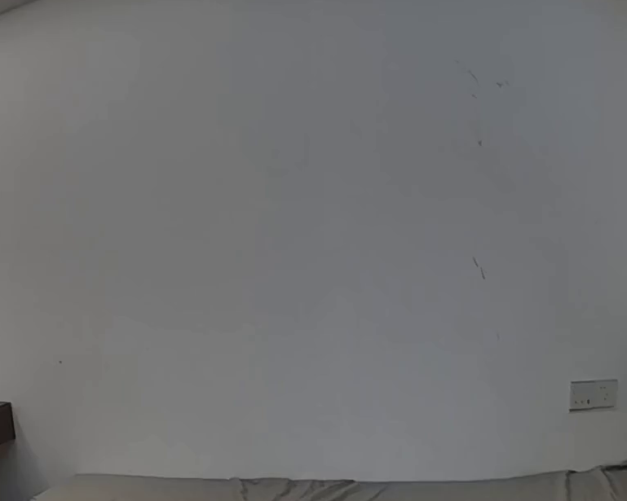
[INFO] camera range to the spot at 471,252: 4.3 feet
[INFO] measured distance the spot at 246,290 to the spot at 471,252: 2.2 feet
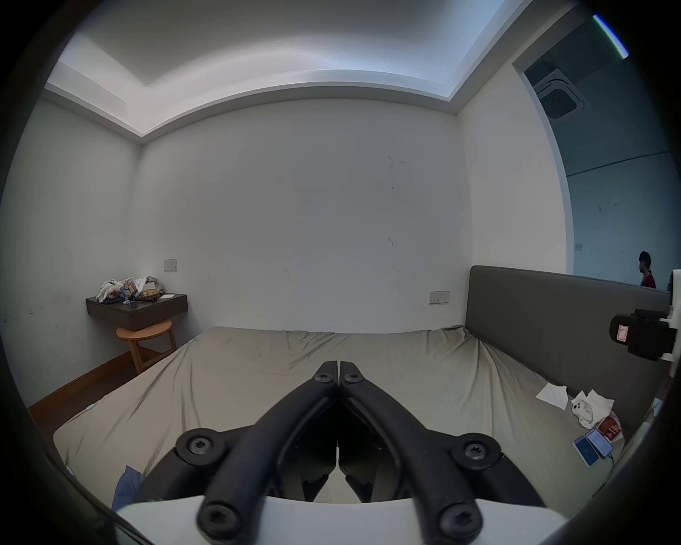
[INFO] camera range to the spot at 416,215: 4.4 feet
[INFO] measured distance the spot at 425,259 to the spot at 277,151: 4.4 feet
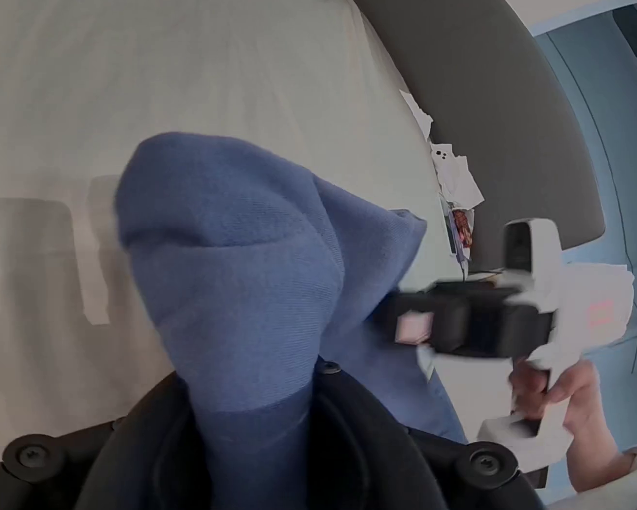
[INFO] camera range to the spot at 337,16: 1.4 feet
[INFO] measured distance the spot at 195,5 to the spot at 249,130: 0.4 feet
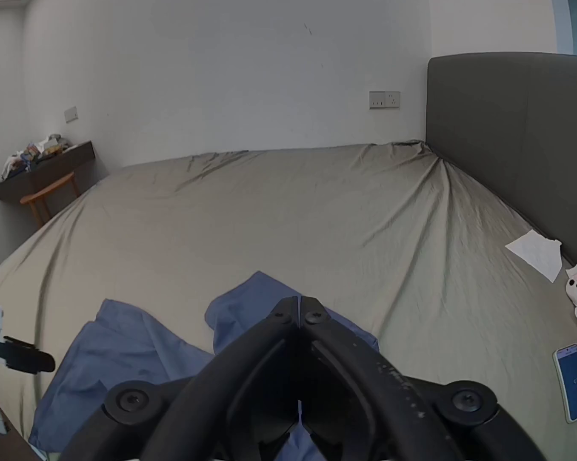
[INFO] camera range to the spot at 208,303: 1.5 feet
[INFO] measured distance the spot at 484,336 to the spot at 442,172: 2.4 feet
